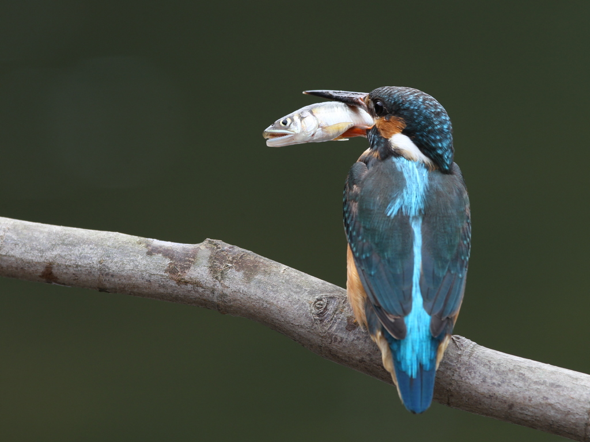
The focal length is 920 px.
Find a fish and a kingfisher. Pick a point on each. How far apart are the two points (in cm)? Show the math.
Fish: pixel (319, 125), depth ≈ 40.4 cm
Kingfisher: pixel (407, 235), depth ≈ 34.4 cm
Offset across the image ≈ 5.7 cm
Depth offset = 40.4 - 34.4 = 6.0 cm
Distance = √(offset across the image² + depth offset²) = √(5.7² + 6.0²) = 8.3 cm
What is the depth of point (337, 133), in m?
0.407
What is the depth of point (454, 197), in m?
0.362
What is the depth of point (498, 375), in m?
0.326
